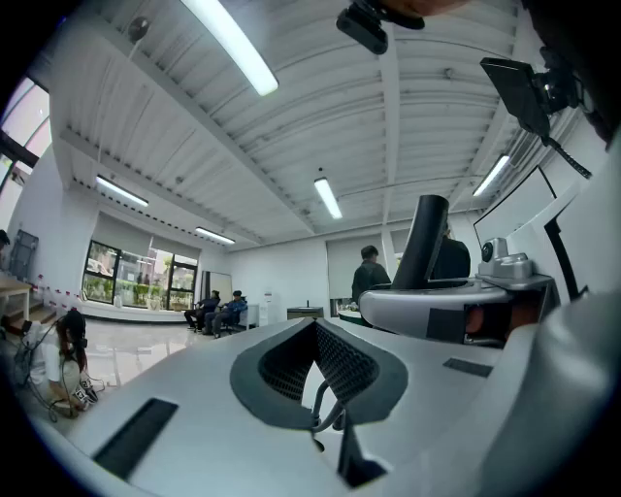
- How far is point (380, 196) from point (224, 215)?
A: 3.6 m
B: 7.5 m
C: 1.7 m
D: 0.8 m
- A
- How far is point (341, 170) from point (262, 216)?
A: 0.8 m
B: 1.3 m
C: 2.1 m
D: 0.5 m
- C
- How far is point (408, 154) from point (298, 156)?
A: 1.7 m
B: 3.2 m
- A
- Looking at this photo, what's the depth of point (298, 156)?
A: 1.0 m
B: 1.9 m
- B
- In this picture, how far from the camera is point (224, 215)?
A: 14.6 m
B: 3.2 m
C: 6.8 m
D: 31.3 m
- B
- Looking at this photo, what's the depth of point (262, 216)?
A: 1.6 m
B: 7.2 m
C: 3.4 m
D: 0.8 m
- C
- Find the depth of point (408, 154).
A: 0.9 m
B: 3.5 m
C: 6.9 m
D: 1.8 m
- D
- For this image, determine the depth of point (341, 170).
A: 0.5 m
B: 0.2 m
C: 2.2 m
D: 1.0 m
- C
